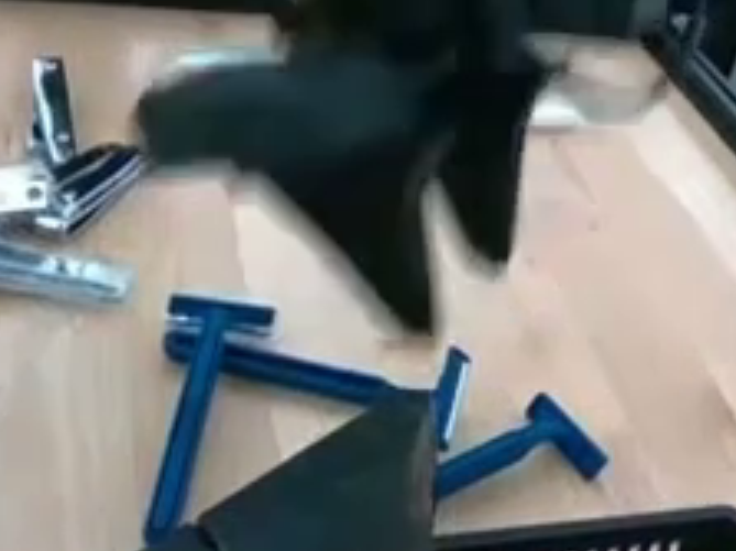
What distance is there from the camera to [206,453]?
0.386 metres

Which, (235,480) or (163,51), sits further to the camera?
(163,51)

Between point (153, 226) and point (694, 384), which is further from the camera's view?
point (153, 226)

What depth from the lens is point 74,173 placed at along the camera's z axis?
0.494 metres

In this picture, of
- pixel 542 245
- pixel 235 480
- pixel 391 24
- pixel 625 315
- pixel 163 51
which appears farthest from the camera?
pixel 163 51

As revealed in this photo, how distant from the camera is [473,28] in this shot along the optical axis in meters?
0.291

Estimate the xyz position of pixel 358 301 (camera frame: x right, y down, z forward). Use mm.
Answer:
(-2, 11, 461)

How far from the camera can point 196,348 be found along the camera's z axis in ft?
1.357

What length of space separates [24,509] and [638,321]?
259 mm

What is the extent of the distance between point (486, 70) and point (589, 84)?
36.8 centimetres

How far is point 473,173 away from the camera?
35.2cm

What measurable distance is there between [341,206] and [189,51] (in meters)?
0.356

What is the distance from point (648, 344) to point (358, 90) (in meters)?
0.252

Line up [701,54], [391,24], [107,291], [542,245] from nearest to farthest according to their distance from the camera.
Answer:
1. [391,24]
2. [107,291]
3. [542,245]
4. [701,54]

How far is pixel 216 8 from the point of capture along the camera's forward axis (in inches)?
26.34

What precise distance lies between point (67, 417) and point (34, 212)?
10.6 cm

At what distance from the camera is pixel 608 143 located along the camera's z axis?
1.979 feet

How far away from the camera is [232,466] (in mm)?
383

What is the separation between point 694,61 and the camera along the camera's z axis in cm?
68.3

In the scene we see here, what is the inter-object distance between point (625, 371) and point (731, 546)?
5.53 inches

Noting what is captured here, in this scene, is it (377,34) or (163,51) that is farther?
(163,51)

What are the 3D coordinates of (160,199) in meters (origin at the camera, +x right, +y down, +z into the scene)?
(-0.090, -0.035, 0.504)

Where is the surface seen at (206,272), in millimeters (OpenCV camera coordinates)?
(-65, -2, 466)
